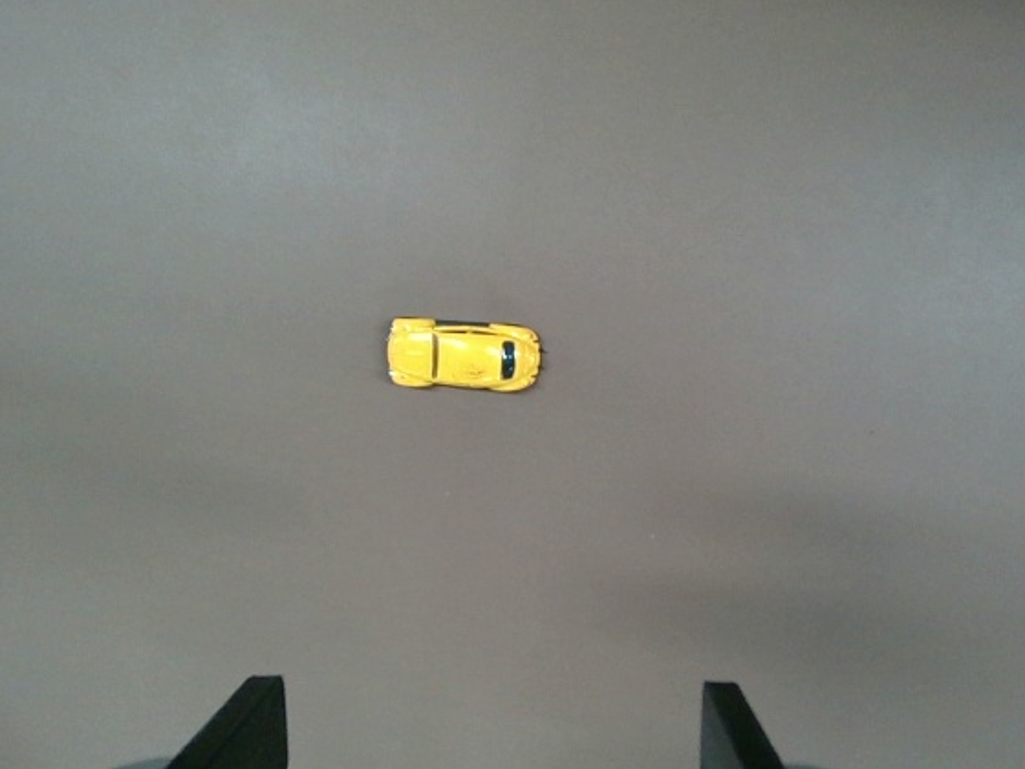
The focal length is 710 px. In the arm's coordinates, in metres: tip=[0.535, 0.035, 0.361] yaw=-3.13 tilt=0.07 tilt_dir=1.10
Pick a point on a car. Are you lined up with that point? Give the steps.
Car: at (465, 354)
Going straight down, the gripper lands at: (543, 430)
Offset right in the image ≈ -0.050 m
Offset up in the image ≈ 0.059 m
Image right, in the arm's axes = (cos(yaw), sin(yaw)) = (cos(-3.13), sin(-3.13)) = (-1.000, -0.012)
Image up, in the arm's axes = (-sin(yaw), cos(yaw)) = (0.012, -1.000)
Move = offset right · image right + offset up · image up = -0.050 · (-1.000, -0.012) + 0.059 · (0.012, -1.000) = (0.051, -0.058) m
New position = tip + move = (0.535, 0.035) + (0.051, -0.058) = (0.586, -0.023) m
Length of the move = √(0.051² + (-0.058)²) = 0.077 m
Lined up (within 0.02 m)? 0.077 ≥ 0.02, so no
